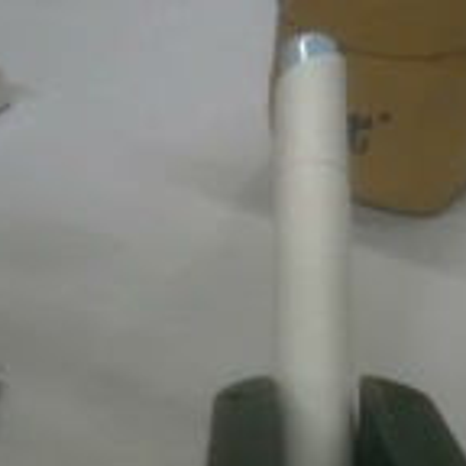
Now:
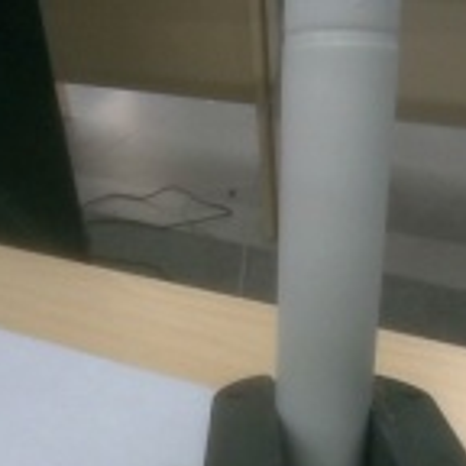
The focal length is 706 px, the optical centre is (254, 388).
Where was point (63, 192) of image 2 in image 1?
out of view
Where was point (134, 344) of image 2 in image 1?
out of view
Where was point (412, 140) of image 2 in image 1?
out of view
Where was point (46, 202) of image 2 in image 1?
out of view
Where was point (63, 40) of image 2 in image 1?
out of view
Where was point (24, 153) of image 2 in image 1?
out of view
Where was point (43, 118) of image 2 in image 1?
out of view
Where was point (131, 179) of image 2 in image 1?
out of view
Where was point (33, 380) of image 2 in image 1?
out of view
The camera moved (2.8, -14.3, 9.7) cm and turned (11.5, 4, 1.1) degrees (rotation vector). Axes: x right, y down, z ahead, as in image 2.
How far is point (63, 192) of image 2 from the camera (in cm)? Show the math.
Match in image 1: out of view, so can't triangulate
Depth ~ 126.9 cm
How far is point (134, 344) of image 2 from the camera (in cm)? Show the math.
Match in image 1: out of view, so can't triangulate
Depth ~ 38.5 cm
